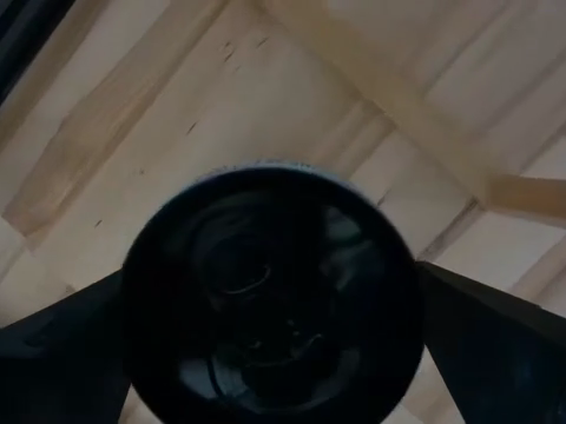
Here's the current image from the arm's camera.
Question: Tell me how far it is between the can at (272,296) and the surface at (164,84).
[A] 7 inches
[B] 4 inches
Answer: A

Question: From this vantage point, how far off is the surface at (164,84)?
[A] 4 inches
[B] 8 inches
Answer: B

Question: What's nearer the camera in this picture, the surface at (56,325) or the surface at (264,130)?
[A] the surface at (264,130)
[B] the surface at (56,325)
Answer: B

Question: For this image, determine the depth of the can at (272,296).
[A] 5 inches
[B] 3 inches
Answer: B

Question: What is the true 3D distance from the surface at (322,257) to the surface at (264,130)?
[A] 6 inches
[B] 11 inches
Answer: A

